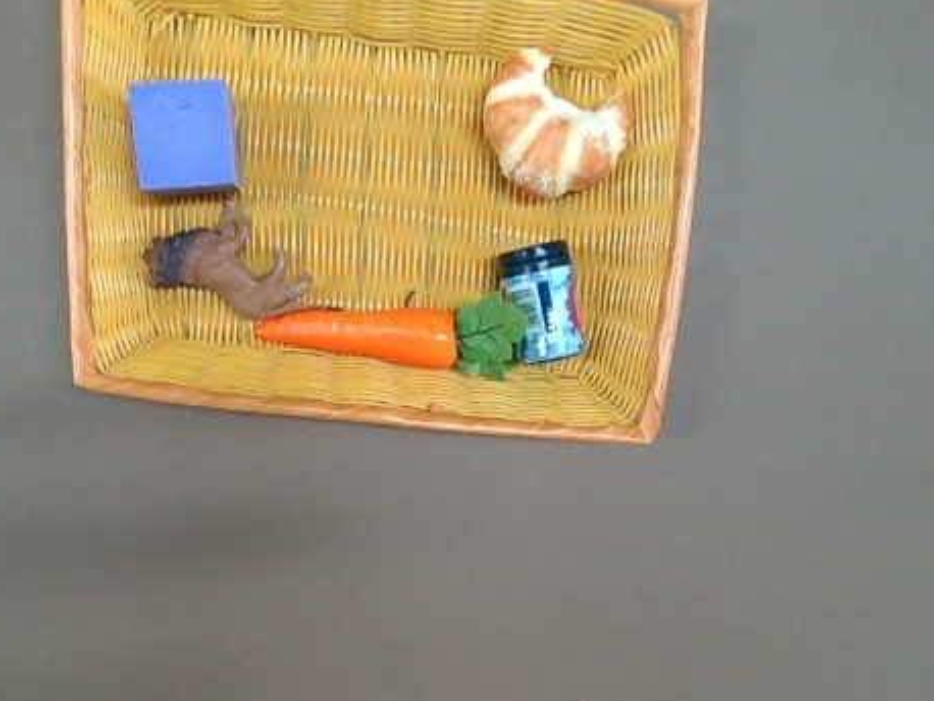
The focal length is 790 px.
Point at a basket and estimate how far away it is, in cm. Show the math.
Position in the image: (359, 60)
Endpoints: (67, 160), (691, 212)
Span in the image = √((691 − 67)² + (212 − 160)²) = 626 px
True span ≈ 39.3 cm
Distance = focal length × true span ÷ span in the image = 790 × 39.3 ÷ 626 = 49.6 cm
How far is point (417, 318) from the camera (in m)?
0.548
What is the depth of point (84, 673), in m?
0.613
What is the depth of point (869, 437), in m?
0.605
